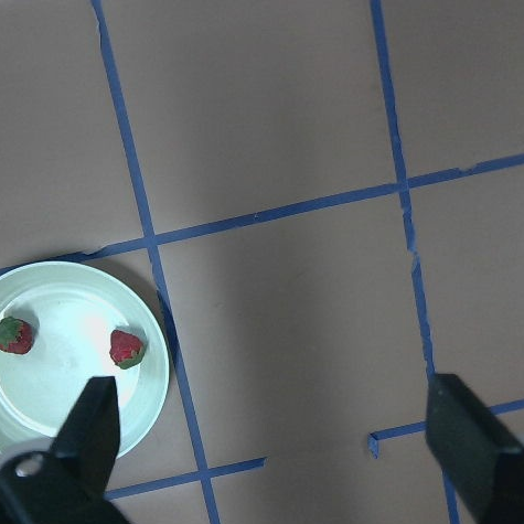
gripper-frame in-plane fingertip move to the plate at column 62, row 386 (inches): left 7.2 / down 5.7
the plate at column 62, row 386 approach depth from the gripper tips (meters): 0.304
